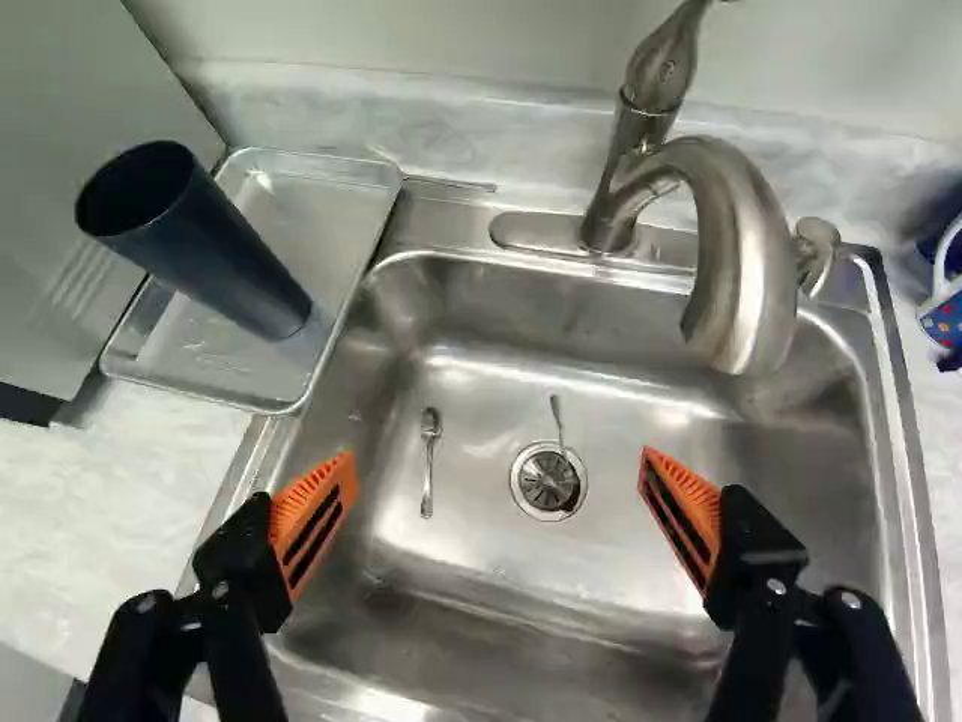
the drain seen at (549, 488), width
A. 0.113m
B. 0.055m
A. 0.113m
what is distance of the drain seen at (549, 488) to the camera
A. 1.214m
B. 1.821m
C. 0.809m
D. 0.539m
D. 0.539m
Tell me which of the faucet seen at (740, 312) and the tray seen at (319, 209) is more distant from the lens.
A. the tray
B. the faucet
A. the tray
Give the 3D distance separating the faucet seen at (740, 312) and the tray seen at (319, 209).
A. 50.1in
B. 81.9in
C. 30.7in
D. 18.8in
D. 18.8in
